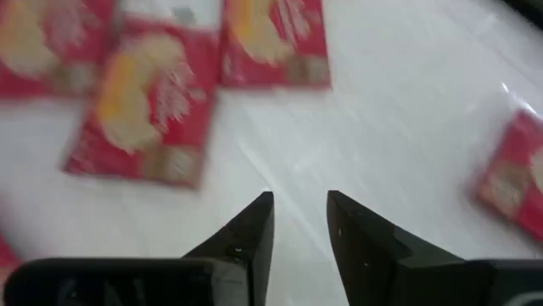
Q: Operator question: is the popcorn bag at (146, 126) to the gripper's left in this view?
A: Yep
Q: How far off is the popcorn bag at (146, 126) from whoever took this picture in cm?
A: About 22.0 cm
